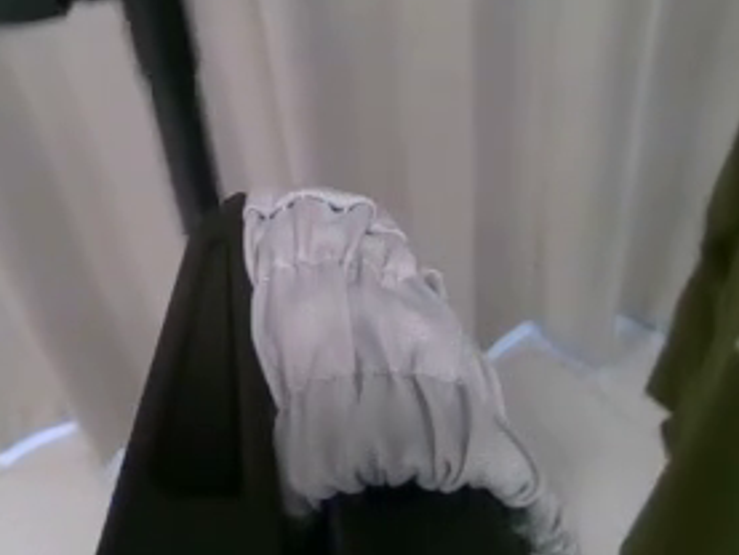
The image puts the surface at (262, 169) at a depth of 114.1 centimetres.
Depth comparison of the surface at (281, 65) and the surface at (41, 505): the farther is the surface at (41, 505).
By my estimate, the surface at (76, 113) is 103.5 centimetres from the camera.
From the lens, the surface at (441, 188) is about 126.0 centimetres away.
